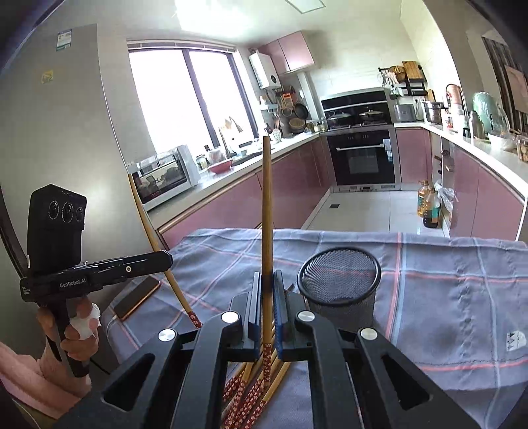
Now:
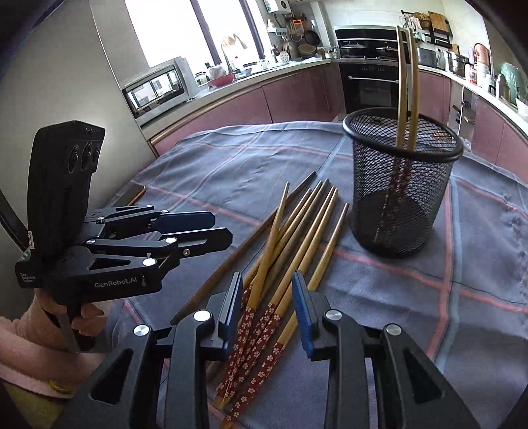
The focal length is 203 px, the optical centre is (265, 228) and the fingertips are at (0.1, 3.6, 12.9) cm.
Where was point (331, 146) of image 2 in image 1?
[307, 256]
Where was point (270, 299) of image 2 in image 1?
[258, 377]
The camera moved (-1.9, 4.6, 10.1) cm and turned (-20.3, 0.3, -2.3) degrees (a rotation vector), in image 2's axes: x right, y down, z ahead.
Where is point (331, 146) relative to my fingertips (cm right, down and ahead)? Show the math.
In image 1: (307, 256)
Lens distortion: too large to triangulate
Depth by eye ≈ 28.2 cm
Right of the camera ≈ 10.1 cm
Down from the camera ≈ -12.6 cm
Offset = (right, down, depth) - fingertips = (10.1, -12.6, 28.2) - (0.1, 3.6, 12.9) = (10.0, -16.2, 15.3) cm
Would the fingertips close on that exact spot? no
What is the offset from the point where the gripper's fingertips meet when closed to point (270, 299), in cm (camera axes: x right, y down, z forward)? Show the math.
In image 1: (258, 377)
Lens distortion: too large to triangulate
Depth by eye ≈ 15.0 cm
Right of the camera ≈ 0.4 cm
Down from the camera ≈ 5.5 cm
Offset = (right, down, depth) - fingertips = (0.4, 5.5, 15.0) - (0.1, 3.6, 12.9) = (0.3, 1.9, 2.1) cm
Would the fingertips close on that exact spot? no
